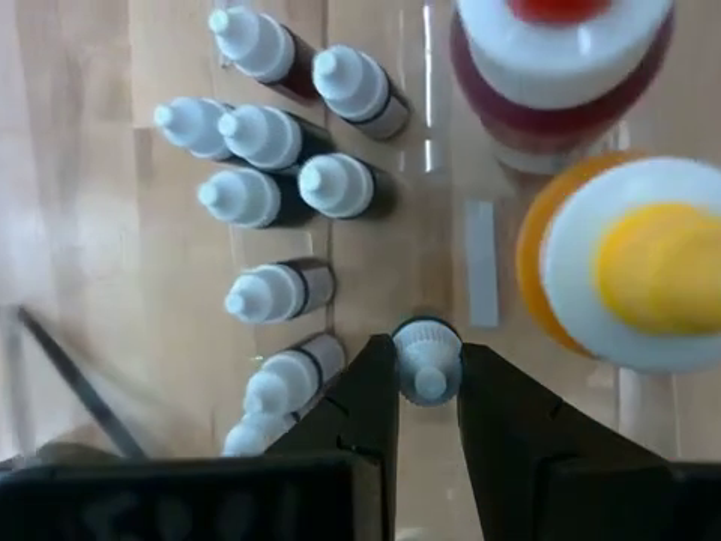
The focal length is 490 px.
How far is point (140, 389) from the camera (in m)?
0.218
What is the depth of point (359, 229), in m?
0.183
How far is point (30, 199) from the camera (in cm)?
23.1
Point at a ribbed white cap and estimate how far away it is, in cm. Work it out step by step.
Pixel: (335, 182)
Opposite edges: (299, 185), (373, 185)
Span in the image = 373 - 299 = 74 px
Actual span ≈ 2.2 cm
Depth = focal length * actual span / span in the image = 490 * 2.2 / 74 = 14.6 cm
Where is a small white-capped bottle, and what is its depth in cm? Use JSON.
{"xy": [359, 92], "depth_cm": 13.2}
